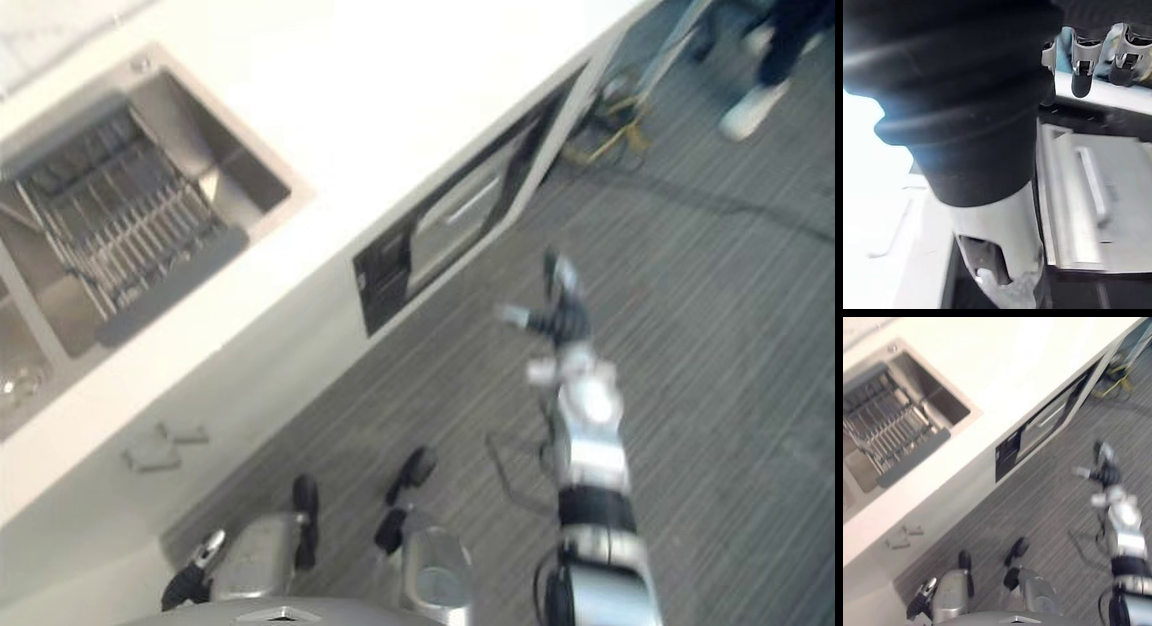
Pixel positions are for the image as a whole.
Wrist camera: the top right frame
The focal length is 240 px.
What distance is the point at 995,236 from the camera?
6.7 cm

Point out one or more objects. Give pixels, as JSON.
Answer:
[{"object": "door", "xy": [1106, 198]}]

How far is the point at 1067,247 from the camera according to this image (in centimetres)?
39.2

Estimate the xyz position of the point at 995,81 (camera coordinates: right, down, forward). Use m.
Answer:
(0.000, -0.016, 0.053)

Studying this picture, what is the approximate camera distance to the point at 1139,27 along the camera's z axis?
0.338 feet

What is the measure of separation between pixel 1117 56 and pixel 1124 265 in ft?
1.18

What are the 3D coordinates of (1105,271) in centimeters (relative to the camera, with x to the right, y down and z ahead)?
(17.1, 18.6, 37.2)

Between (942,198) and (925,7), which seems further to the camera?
(942,198)

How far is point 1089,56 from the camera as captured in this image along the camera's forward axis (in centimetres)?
16.1

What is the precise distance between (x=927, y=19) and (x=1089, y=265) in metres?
0.42

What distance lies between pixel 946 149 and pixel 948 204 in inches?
0.65

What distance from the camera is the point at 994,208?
64 millimetres

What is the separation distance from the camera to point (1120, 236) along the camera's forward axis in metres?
0.42

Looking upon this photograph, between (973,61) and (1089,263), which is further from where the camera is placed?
(1089,263)

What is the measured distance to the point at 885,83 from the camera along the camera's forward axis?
50mm

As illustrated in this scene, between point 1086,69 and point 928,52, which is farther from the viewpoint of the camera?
point 1086,69

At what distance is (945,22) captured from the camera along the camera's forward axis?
0.04m

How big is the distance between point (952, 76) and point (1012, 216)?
0.04 meters
